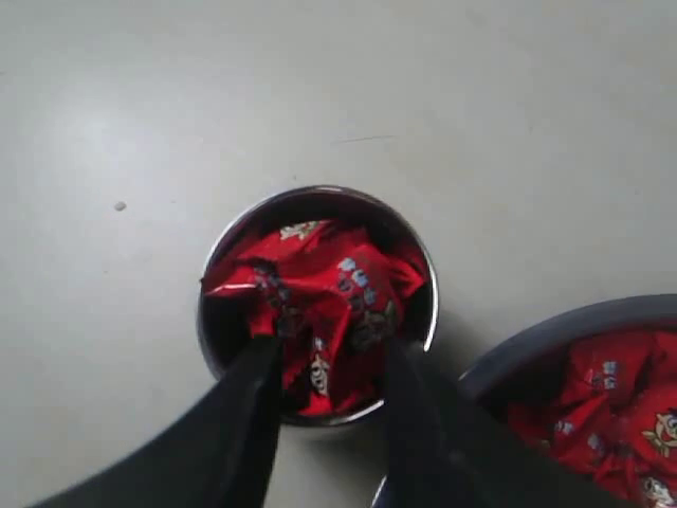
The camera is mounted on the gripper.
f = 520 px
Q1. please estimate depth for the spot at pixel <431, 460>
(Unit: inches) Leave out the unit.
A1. 3.0

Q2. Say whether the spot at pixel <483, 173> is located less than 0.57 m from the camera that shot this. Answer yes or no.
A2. Yes.

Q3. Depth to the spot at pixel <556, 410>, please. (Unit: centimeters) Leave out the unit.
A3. 17.5

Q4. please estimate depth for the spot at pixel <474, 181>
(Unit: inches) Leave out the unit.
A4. 9.0

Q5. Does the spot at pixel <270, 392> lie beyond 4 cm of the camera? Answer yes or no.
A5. Yes.

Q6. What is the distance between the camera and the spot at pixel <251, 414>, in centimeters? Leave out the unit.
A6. 8.2

